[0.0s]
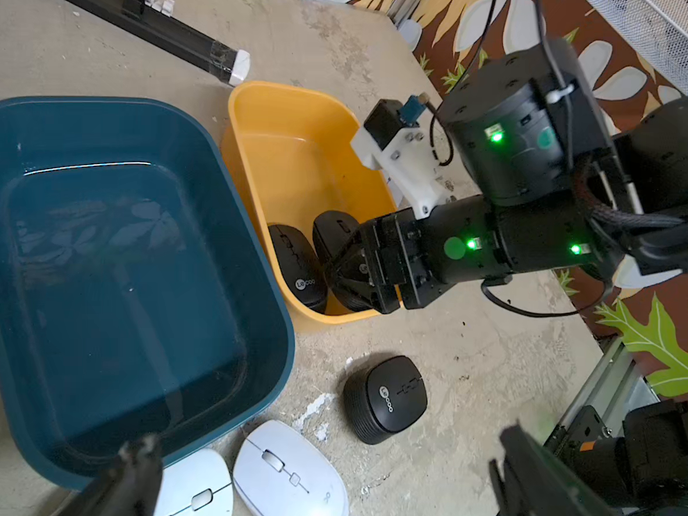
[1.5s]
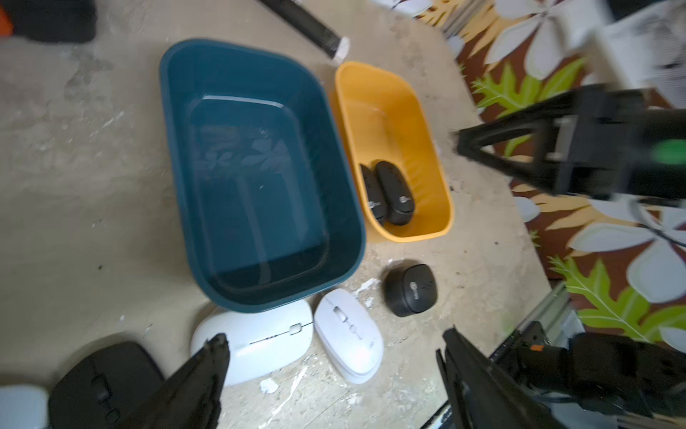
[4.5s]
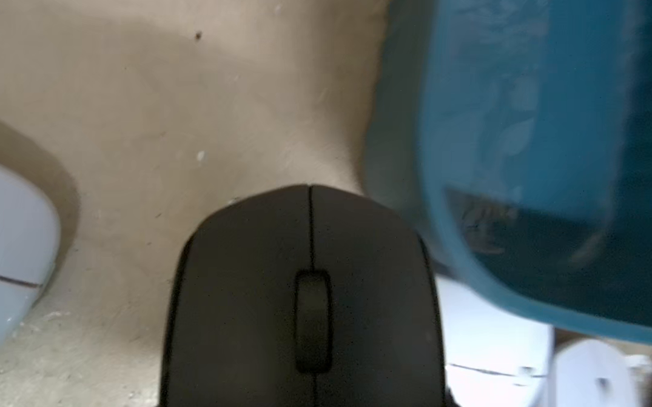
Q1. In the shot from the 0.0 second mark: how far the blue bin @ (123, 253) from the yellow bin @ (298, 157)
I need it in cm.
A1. approximately 22.1 centimeters

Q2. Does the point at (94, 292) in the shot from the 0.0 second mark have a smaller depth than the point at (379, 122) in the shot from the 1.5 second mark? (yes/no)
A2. yes

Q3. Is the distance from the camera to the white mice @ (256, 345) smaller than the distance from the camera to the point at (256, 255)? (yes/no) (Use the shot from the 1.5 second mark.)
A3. yes

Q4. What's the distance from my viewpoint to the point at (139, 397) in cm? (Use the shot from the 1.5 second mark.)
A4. approximately 16.9 centimeters

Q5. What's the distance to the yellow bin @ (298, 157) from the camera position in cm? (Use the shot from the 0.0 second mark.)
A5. approximately 45.9 centimeters

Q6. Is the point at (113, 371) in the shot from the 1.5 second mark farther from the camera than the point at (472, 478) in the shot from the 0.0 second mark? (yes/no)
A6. no

